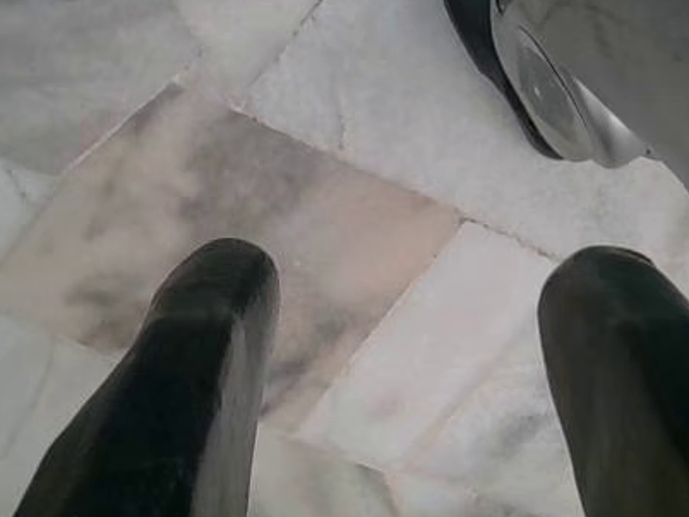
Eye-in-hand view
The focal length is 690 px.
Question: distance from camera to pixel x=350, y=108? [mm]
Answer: 585 mm.

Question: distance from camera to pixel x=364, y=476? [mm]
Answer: 728 mm.

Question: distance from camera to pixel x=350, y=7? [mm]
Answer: 557 mm.

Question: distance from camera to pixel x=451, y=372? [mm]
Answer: 669 mm.

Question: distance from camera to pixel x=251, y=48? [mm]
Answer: 572 mm.

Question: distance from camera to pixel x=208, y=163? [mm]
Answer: 610 mm.

